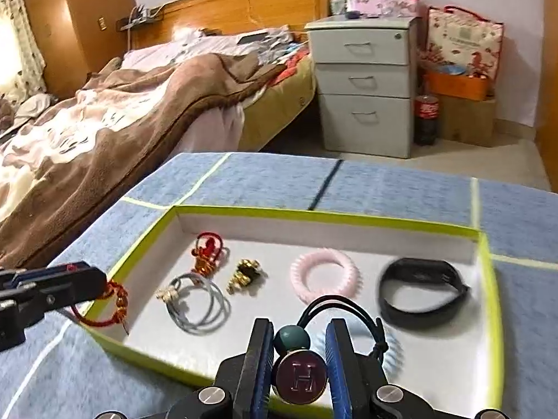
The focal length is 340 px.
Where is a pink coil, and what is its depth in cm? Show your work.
Location: (303, 263)
Edges: (290, 280), (357, 269)
Apparent span = √((357 − 290)² + (280 − 269)²) = 68 px
True span ≈ 5.1 cm
Depth = focal length × true span / apparent span = 340 × 5.1 / 68 = 25.5 cm
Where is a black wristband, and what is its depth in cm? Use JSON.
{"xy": [414, 271], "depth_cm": 23.6}
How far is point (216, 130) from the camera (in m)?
0.834
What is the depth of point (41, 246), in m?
0.488
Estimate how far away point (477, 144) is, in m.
1.388
